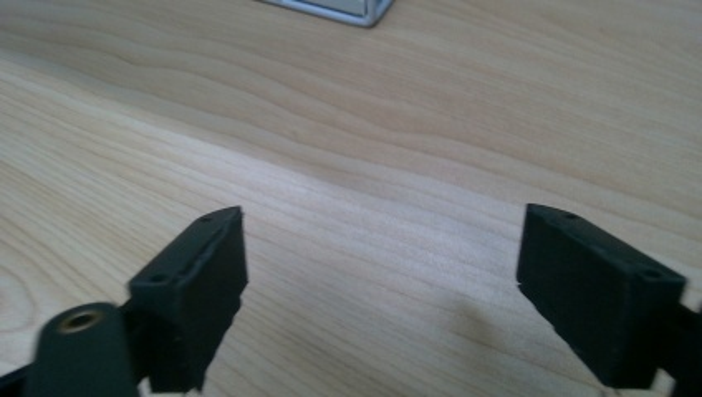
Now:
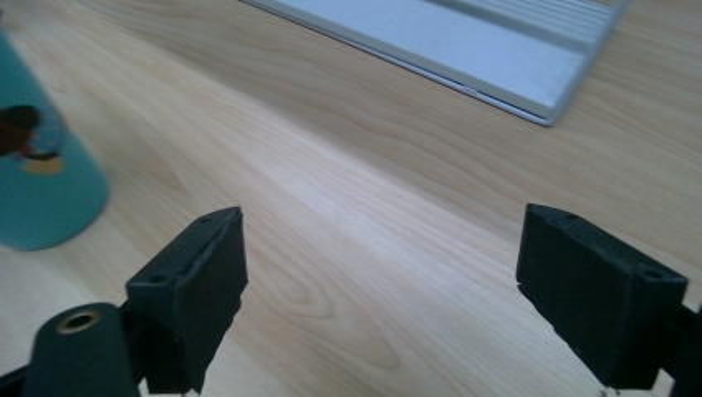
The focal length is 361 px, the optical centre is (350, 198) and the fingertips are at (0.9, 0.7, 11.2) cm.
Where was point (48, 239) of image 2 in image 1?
out of view
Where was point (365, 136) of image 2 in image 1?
[129, 72]
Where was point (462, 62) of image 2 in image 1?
out of view
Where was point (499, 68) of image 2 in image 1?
out of view
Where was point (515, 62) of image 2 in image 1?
out of view
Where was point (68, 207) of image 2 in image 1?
out of view
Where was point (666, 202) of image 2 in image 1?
[503, 94]
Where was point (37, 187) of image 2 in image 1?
out of view
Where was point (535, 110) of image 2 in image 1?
[351, 8]
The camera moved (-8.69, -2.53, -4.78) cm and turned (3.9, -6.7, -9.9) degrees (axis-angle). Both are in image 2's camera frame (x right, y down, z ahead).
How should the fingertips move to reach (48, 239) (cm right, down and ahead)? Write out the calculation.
Same point in image 1: out of view, so can't triangulate
Depth by eye ≈ 18.9 cm
Right of the camera ≈ -16.0 cm
Down from the camera ≈ 2.2 cm
Offset = (right, down, depth) − fingertips = (-16.0, 2.2, 18.9) − (0.9, 0.7, 11.2) = (-16.9, 1.5, 7.7) cm
Is that point where the fingertips would close? no
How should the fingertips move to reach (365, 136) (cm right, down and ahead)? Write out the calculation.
Same point in image 1: (129, 72)
Lens distortion: small
With the camera's turn undone = (129, 72) rotated by (-3.9, 6.7, 9.9) degrees = (208, 76)
Parallax in x = 208 − 365 = -157 px
Pixels from centre = 208 − 350 = -142 px
Depth = (focal length × move right − pixels from centre × move ahead) / parallax = (361 × (-8.69) − (-142) × (-4.78)) / (-157) = (-3137.09 − 678.76) / (-157) = -3815.85 / (-157) = 24.3 cm
Right of the camera = (x − centre x) × depth / focal length = (365 − 350) × 24.3 / 361 = 1.0 cm
Down from the camera = (y − centre y) × depth / focal length = (136 − 198) × 24.3 / 361 = -4.2 cm
Offset = (right, down, depth) − fingertips = (1.0, -4.2, 24.3) − (0.9, 0.7, 11.2) = (0.1, -4.9, 13.1) cm
Is that point where the fingertips would close? no
